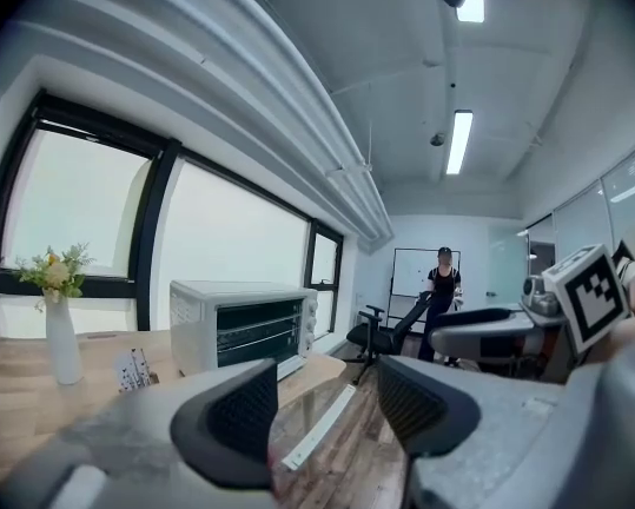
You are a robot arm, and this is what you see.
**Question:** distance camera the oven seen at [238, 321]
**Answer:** Approximately 0.40 m.

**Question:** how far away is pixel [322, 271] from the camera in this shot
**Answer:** I'd say 2.54 m.

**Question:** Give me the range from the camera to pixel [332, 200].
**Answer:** 2.10 m, roughly.

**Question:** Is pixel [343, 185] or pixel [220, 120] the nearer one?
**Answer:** Pixel [220, 120] is closer.

